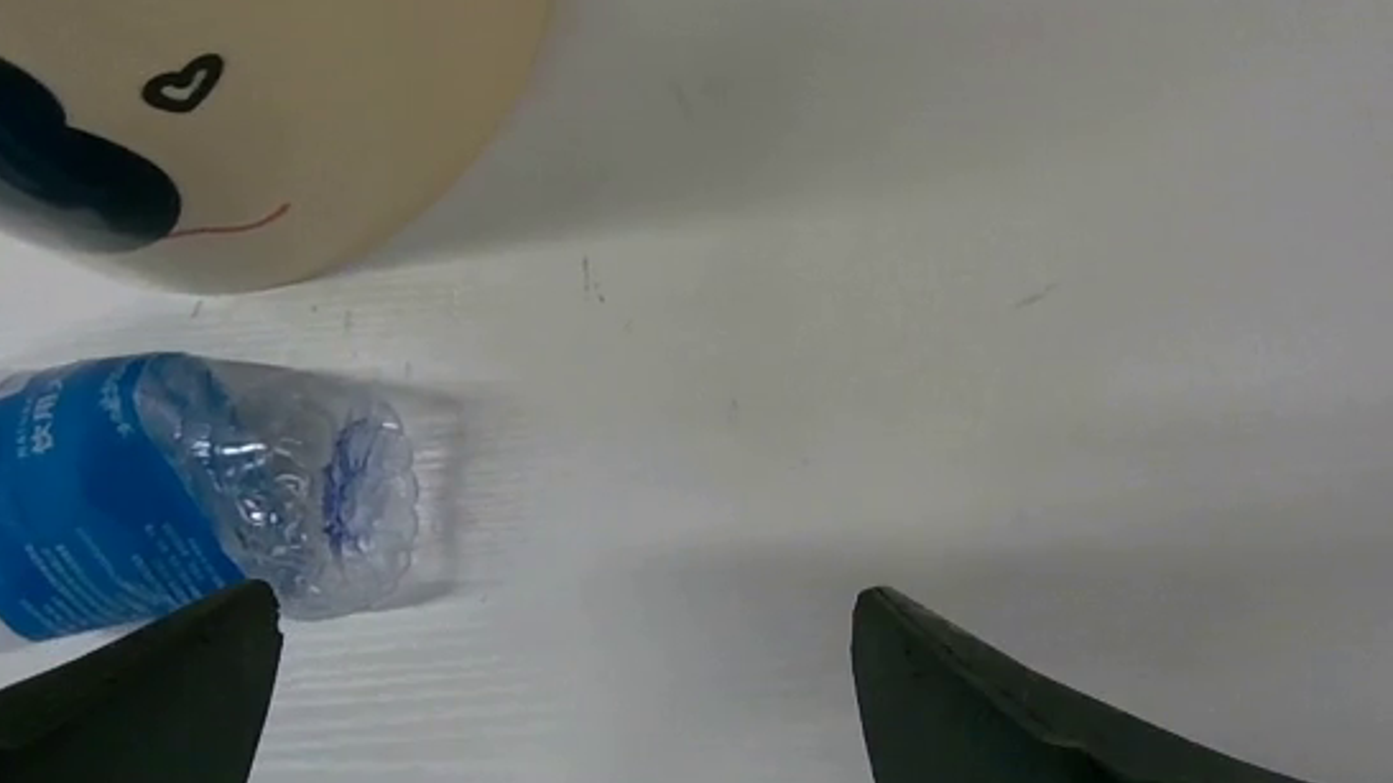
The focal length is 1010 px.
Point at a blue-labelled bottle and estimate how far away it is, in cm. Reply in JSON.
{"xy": [105, 496], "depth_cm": 23.5}
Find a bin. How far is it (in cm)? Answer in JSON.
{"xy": [195, 67], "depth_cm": 17.3}
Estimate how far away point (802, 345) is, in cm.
27.9
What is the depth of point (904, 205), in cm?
27.7
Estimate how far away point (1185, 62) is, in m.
0.27
